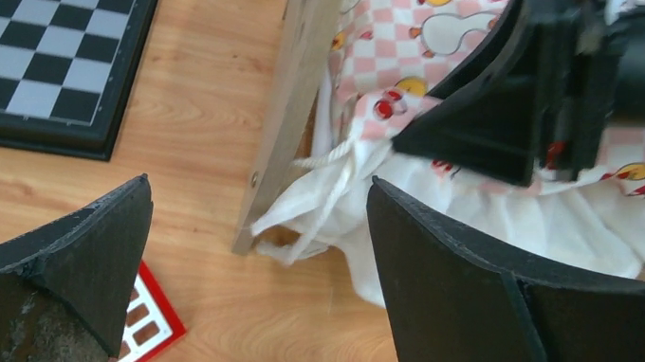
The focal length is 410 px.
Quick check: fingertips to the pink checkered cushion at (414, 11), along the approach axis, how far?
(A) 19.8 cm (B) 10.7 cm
A
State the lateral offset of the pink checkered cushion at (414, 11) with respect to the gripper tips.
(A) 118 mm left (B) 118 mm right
B
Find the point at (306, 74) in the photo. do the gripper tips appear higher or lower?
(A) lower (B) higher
A
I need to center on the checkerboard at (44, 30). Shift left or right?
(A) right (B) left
B
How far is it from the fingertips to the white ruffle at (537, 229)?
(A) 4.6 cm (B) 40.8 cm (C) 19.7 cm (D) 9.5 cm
C
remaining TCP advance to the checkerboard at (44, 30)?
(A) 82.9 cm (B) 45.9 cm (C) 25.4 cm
C
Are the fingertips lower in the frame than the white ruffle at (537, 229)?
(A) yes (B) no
B
